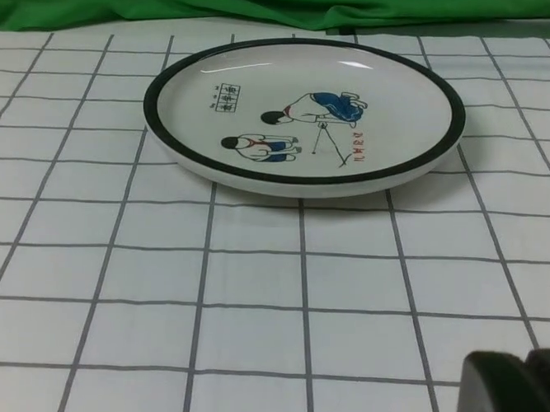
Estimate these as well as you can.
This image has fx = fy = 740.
measured depth of pixel 80,362 = 30.0 centimetres
measured depth of pixel 227,22 = 60.7 centimetres
measured depth of pixel 294,133 = 45.0 centimetres
